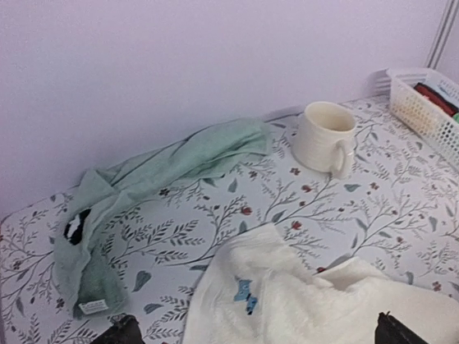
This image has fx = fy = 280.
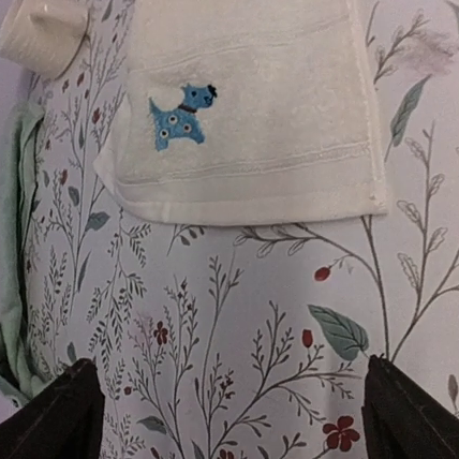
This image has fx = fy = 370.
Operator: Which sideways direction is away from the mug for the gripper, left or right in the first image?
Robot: Left
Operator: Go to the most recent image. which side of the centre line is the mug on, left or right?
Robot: Left
